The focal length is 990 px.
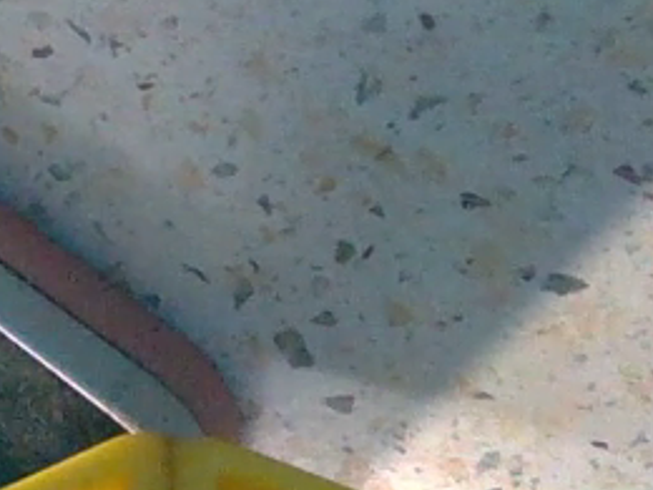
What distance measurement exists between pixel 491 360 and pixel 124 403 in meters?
0.04

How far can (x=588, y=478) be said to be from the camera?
109 mm

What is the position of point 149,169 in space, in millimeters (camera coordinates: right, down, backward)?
(-19, -8, -104)

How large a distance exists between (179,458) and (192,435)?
0.44 inches

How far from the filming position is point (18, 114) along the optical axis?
0.10 meters

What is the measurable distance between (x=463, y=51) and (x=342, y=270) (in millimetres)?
26

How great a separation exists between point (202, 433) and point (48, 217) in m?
0.03

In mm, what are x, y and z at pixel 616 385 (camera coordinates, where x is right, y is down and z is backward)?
(28, 13, -105)

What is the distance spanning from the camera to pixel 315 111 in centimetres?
9.9

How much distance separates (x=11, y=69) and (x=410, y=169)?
44 mm

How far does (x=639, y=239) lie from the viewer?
0.10m

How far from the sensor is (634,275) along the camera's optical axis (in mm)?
101

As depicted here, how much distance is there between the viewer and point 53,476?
81 mm

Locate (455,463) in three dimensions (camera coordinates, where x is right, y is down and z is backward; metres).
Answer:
(0.013, 0.023, -0.111)

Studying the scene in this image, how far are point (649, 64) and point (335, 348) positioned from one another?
0.04 m

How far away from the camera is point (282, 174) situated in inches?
4.02

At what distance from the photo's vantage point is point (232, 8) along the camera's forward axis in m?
0.10

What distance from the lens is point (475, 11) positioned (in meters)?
0.09
